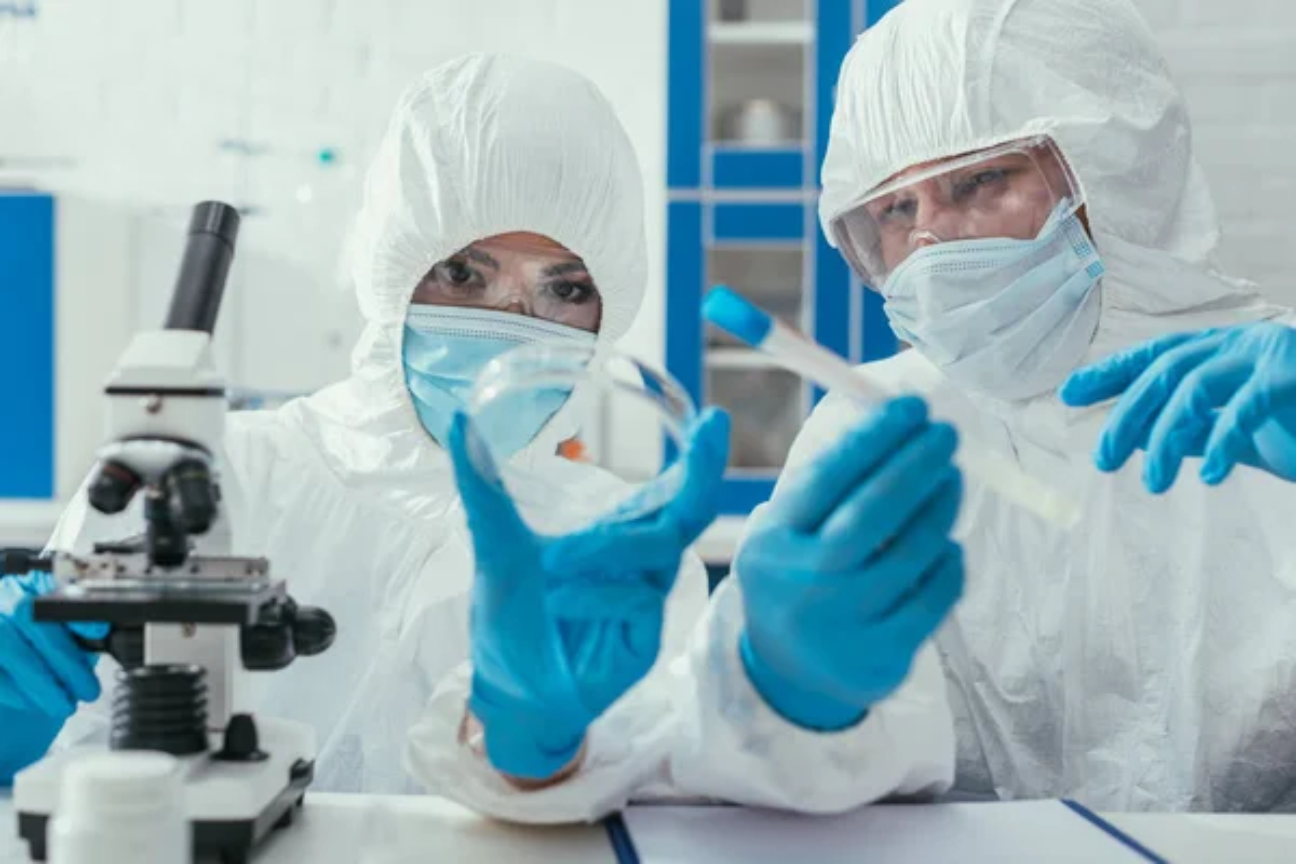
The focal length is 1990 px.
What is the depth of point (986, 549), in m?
1.21
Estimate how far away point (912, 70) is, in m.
1.25
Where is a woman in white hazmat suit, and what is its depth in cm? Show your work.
Location: (407, 504)
Edges: (400, 102), (562, 815)
Span in the image = √((562 − 400)² + (815 − 102)²) = 731 px
True span ≈ 45.3 cm
Depth = focal length × true span / span in the image = 1990 × 45.3 / 731 = 123.3 cm
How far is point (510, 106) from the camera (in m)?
1.27
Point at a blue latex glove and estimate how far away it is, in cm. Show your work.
Location: (571, 605)
Edges: (489, 757), (709, 411)
Span in the image = √((709 − 489)² + (757 − 411)²) = 410 px
True span ≈ 18.2 cm
Depth = focal length × true span / span in the image = 1990 × 18.2 / 410 = 88.3 cm
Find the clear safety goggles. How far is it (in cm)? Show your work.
Location: (955, 204)
Edges: (837, 243), (1068, 169)
Span in the image = √((1068 − 837)² + (243 − 169)²) = 243 px
True span ≈ 15.2 cm
Depth = focal length × true span / span in the image = 1990 × 15.2 / 243 = 124.5 cm
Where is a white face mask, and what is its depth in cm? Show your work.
Location: (1001, 307)
Edges: (893, 325), (1096, 292)
Span in the image = √((1096 − 893)² + (325 − 292)²) = 206 px
True span ≈ 12.7 cm
Depth = focal length × true span / span in the image = 1990 × 12.7 / 206 = 122.7 cm
